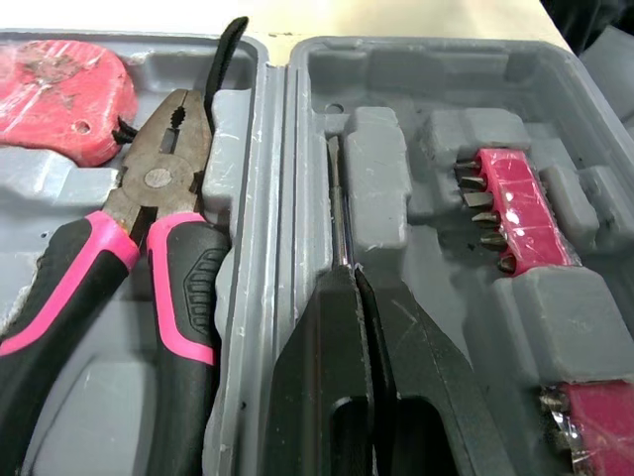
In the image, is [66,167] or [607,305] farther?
[66,167]

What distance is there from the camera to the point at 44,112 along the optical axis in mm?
127

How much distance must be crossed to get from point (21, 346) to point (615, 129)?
0.19 m

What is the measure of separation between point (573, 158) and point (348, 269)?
104 mm

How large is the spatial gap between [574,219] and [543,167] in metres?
0.03

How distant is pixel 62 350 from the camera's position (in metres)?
0.09

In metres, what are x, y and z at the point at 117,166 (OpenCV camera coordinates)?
(-0.073, -0.028, 0.137)

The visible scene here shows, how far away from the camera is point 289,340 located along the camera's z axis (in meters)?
0.07

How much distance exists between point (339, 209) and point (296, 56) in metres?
0.07

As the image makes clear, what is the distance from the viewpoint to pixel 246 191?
115 mm

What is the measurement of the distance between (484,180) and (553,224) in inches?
0.95

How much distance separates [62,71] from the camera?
139mm

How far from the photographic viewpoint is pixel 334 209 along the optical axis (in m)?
0.12

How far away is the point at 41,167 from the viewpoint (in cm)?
11.8

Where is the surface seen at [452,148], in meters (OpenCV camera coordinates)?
(0.044, -0.032, 0.131)

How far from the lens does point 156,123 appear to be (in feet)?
0.43

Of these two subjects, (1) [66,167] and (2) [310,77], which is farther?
(2) [310,77]

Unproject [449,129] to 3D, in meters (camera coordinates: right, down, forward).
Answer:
(0.044, -0.040, 0.135)

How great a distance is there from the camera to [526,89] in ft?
0.54

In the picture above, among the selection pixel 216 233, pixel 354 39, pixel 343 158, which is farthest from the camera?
pixel 354 39

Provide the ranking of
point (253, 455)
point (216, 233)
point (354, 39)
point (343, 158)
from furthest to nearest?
1. point (354, 39)
2. point (343, 158)
3. point (216, 233)
4. point (253, 455)

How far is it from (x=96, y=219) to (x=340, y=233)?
6.7 cm

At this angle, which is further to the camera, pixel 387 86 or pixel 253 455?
pixel 387 86
